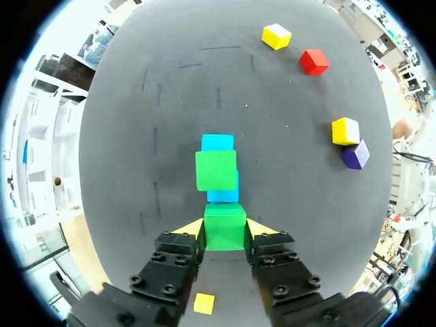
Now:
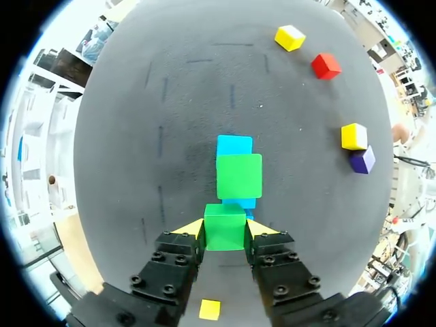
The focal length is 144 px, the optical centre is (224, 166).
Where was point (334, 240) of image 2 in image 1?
[328, 237]
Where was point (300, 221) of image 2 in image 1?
[289, 216]
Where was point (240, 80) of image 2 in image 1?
[227, 81]
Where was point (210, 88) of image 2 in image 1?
[199, 91]
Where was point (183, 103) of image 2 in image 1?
[175, 106]
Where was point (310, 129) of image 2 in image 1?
[297, 125]
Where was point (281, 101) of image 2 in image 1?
[266, 99]
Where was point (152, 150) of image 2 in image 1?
[149, 150]
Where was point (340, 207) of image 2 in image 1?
[333, 204]
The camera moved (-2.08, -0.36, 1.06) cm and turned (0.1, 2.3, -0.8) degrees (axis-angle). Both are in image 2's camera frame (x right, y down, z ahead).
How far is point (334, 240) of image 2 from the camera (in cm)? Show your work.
Same point in image 1: (328, 237)
Lens distortion: too large to triangulate
Depth ≈ 15.4 cm
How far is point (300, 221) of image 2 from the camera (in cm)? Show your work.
Same point in image 1: (289, 216)
Lens distortion: too large to triangulate
Depth ≈ 15.4 cm
